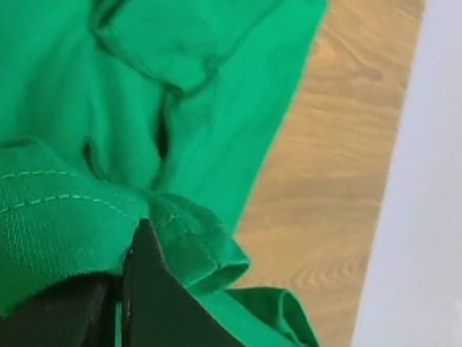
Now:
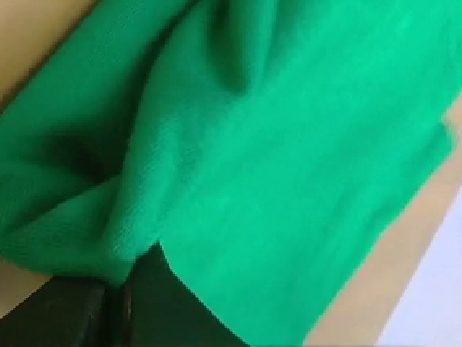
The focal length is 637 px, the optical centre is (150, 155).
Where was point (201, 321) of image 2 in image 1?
on the gripper
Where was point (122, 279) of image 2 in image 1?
on the gripper
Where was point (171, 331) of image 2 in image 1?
on the gripper
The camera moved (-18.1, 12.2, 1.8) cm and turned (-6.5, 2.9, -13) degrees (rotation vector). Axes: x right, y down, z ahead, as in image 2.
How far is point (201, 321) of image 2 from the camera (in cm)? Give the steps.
Same point in image 1: it moves with the camera, so can't triangulate
Depth by eye ~ 8.6 cm
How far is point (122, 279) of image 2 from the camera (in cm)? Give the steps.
Same point in image 1: it moves with the camera, so can't triangulate
Depth by eye ~ 10.5 cm
